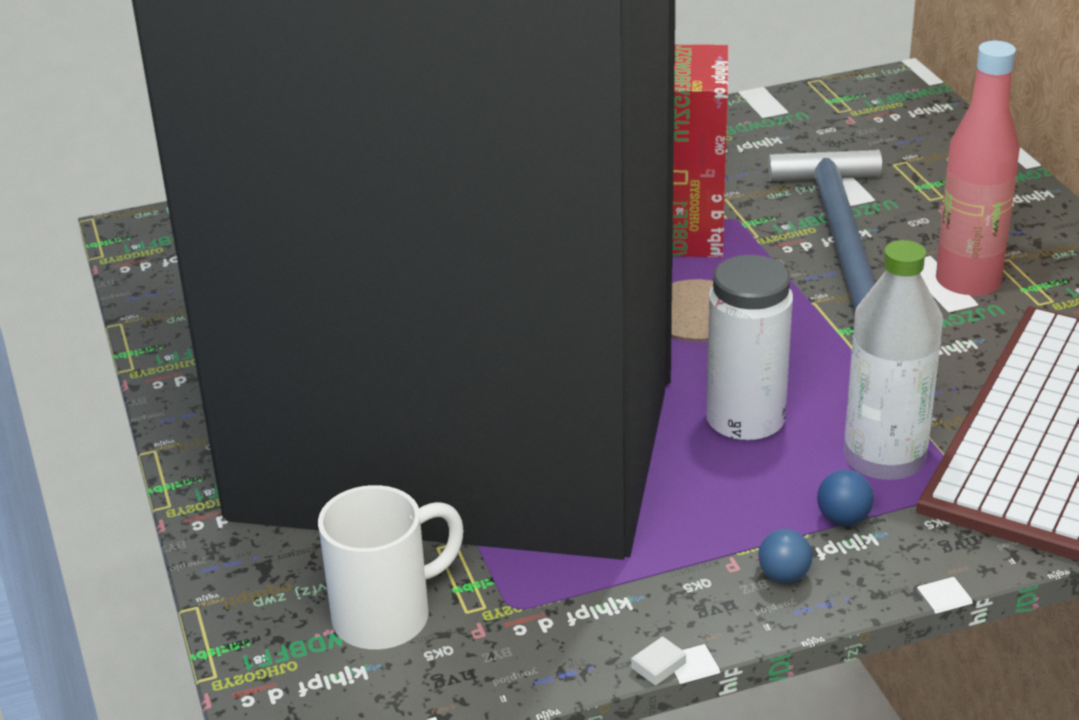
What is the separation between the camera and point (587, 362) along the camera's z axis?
1.260m

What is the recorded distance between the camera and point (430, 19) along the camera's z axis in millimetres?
1128

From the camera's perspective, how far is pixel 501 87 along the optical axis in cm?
114.7

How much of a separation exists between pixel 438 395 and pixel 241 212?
19.3 cm

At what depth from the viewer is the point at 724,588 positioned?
4.378 ft

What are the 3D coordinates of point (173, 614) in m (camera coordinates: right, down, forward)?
(-0.547, 0.379, 2.692)

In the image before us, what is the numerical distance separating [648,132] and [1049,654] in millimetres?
1038

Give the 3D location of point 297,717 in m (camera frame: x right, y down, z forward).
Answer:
(-0.166, 0.246, 1.242)

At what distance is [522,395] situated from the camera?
128.8 centimetres

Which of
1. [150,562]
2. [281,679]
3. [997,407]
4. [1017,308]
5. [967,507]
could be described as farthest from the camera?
[150,562]

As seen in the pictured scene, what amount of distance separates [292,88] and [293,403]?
260 mm

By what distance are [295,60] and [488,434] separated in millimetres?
314

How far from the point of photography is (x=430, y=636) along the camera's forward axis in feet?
4.273

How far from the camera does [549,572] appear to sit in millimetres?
1353

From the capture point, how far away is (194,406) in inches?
60.60

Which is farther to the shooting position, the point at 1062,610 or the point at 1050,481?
the point at 1062,610
